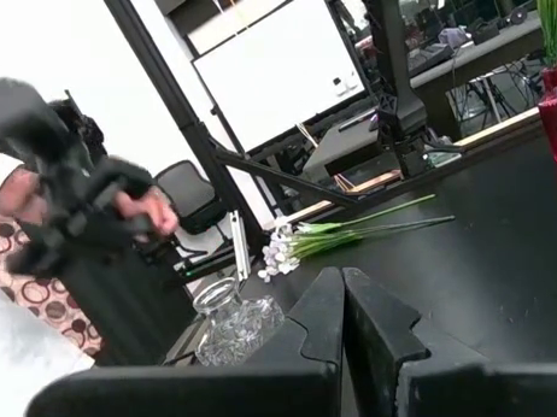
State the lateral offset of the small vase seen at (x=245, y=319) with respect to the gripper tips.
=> 7.0 cm to the left
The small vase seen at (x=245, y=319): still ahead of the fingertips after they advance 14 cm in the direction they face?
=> yes
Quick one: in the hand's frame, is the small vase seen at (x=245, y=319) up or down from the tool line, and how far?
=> 15.6 cm down
